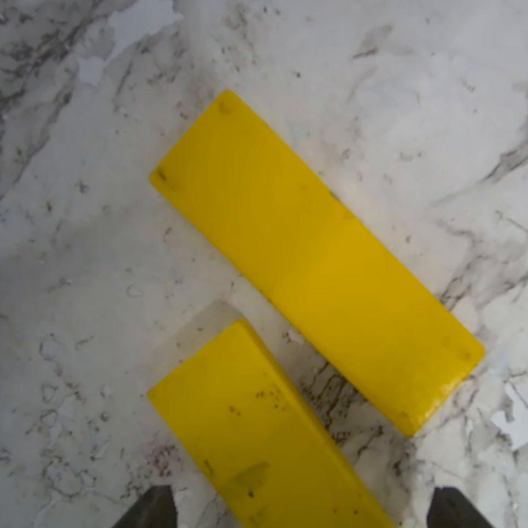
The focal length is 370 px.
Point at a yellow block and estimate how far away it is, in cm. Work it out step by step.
Position in the image: (233, 176)
Opposite edges: (187, 132), (449, 394)
Size in pixels = sqrt((449 - 187)^2 + (394 - 132)^2) = 371 px
True size ≈ 9.0 cm
Distance = focal length * true size / size in pixels = 370 * 9.0 / 371 = 9.0 cm
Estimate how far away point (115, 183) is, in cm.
10.6
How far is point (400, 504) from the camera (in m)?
0.112
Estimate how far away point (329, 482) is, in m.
0.096
